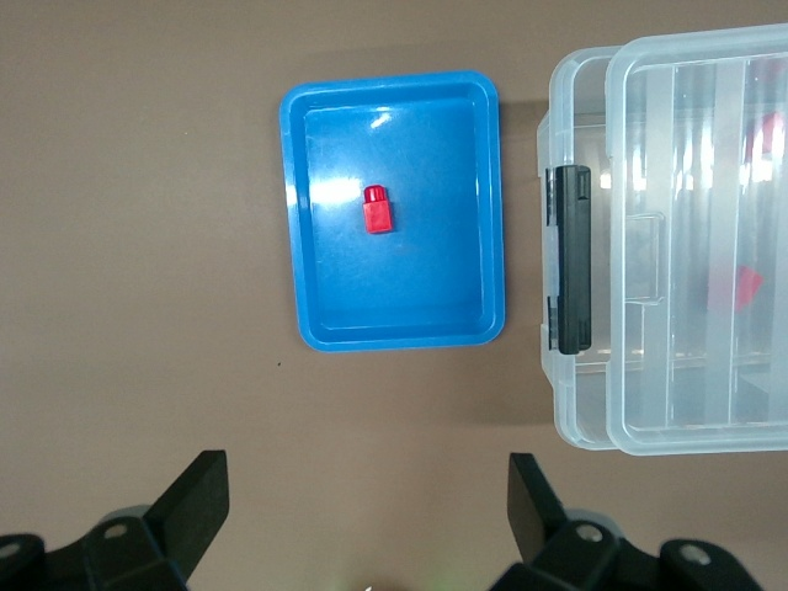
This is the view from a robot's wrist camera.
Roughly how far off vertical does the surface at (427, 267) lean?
Approx. 89°
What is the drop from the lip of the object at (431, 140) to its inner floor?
Approx. 1 inch
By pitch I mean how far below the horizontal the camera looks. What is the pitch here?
Approx. 81°
